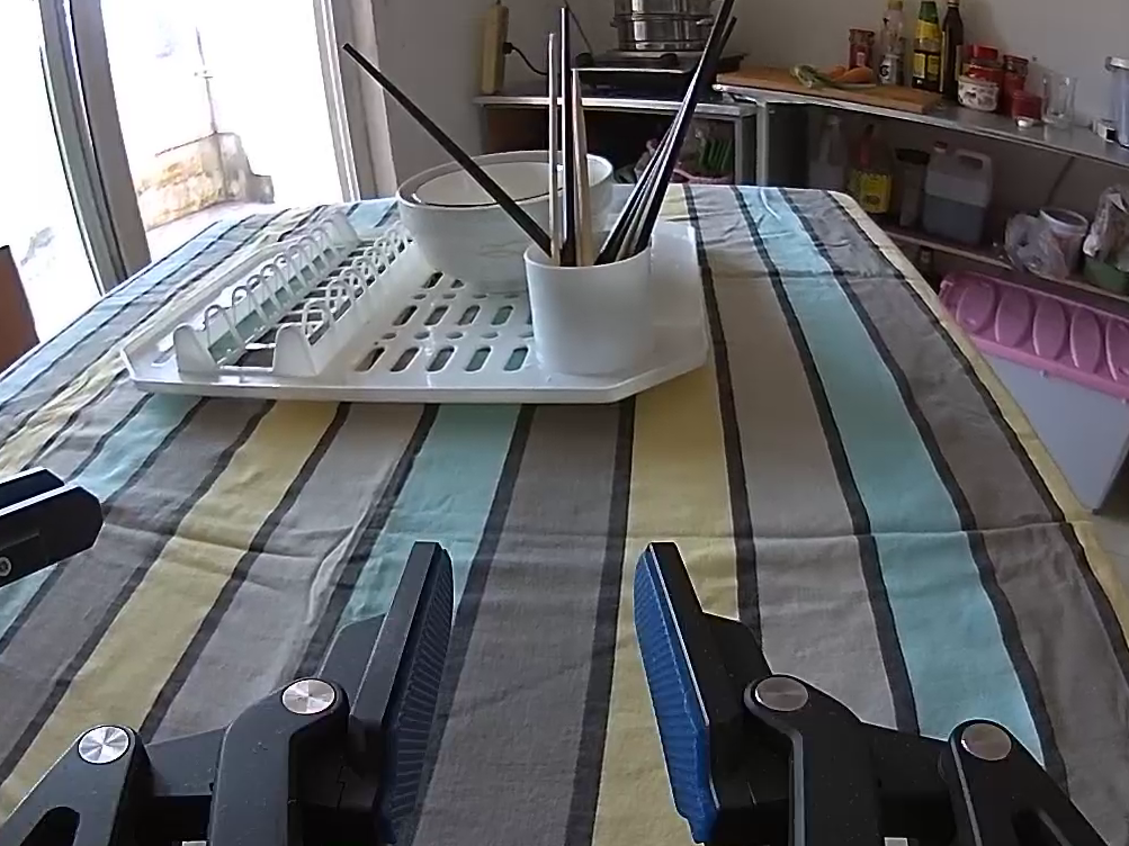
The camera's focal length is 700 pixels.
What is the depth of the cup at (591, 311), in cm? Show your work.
True size ~ 6.4 cm
Edge pixels: (530, 311), (653, 311)
Size in the image = 653 - 530 = 123 px
Depth = focal length * true size / size in the image = 700 * 6.4 / 123 = 36.4 cm
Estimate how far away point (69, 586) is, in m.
0.260
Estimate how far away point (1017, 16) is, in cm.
113.4
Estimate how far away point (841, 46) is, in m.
1.458
